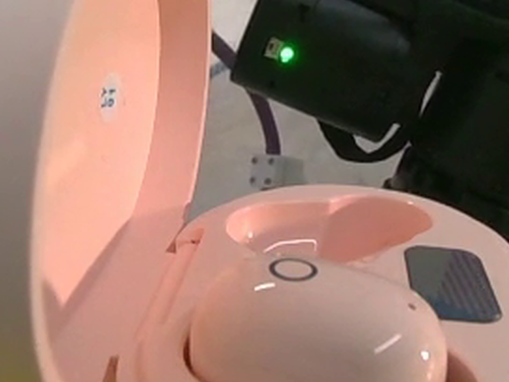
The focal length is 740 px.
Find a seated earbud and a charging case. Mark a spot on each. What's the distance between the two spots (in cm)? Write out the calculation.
Seated earbud: at (332, 339), depth ≈ 5.6 cm
Charging case: at (4, 311), depth ≈ 5.0 cm
Gap in the image plane ≈ 2.3 cm
Depth gap = 5.6 - 5.0 = 0.6 cm
Distance = √(gap in the image plane² + depth gap²) = √(2.3² + 0.6²) = 2.4 cm
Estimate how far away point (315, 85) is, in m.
0.243
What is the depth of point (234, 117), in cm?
67.8
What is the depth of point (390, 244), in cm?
9.3
